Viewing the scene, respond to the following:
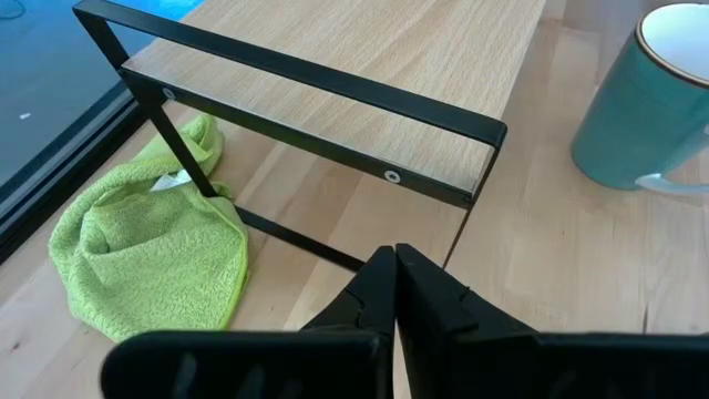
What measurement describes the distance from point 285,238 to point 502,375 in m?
0.27

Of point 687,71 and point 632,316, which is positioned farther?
point 632,316

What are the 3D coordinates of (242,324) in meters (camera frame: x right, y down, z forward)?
(-0.085, 0.089, 0.263)

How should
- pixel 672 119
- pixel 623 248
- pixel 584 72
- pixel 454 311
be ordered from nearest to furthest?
pixel 454 311 < pixel 672 119 < pixel 623 248 < pixel 584 72

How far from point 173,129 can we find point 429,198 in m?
0.21

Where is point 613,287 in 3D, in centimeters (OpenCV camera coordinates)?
(19.6, 6.5, 27.2)

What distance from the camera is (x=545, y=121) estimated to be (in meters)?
0.37

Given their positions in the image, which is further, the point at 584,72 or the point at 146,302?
the point at 584,72

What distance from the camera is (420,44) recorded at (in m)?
0.20

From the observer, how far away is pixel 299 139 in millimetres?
164

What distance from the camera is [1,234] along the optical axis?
0.966ft

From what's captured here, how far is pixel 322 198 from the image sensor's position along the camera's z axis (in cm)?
32.2

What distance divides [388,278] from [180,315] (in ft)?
0.76

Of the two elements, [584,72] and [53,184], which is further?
[584,72]

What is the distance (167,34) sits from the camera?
0.15m

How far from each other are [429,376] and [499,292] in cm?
22.2

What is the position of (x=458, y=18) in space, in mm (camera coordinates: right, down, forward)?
(59, -109, 210)

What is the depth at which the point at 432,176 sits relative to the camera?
14.8 centimetres

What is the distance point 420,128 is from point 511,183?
0.20m

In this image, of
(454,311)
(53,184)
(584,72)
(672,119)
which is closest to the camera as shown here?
(454,311)

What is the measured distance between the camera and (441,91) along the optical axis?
0.18 meters

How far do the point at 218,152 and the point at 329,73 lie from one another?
24.1cm

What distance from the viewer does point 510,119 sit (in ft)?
1.21
